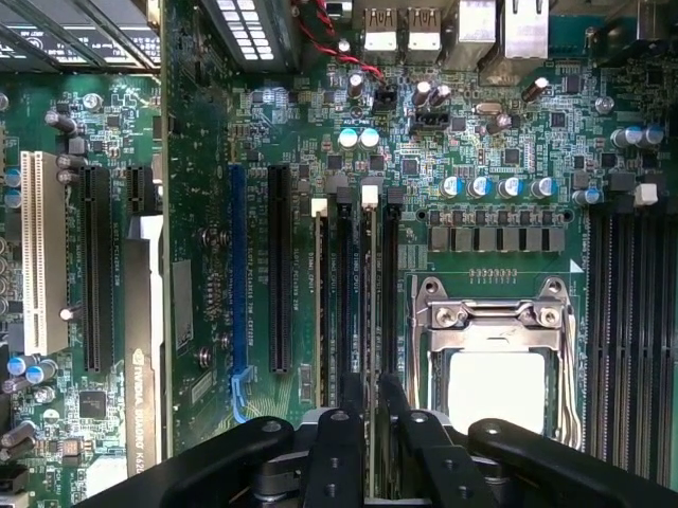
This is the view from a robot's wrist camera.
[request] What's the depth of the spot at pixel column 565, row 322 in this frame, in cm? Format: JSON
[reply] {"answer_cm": 18.6}
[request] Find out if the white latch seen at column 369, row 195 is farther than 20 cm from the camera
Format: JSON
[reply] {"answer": false}
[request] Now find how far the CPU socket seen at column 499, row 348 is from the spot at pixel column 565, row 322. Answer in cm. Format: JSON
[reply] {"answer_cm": 3.3}
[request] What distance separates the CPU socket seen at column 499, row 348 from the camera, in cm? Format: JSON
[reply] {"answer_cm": 18.3}
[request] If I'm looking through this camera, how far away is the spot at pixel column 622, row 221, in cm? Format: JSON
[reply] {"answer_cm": 18.4}
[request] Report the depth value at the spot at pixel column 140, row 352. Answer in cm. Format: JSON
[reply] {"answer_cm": 11.9}
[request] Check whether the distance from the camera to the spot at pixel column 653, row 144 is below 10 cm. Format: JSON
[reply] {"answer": false}
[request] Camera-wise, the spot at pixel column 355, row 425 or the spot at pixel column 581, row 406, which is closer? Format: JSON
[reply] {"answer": "spot at pixel column 355, row 425"}
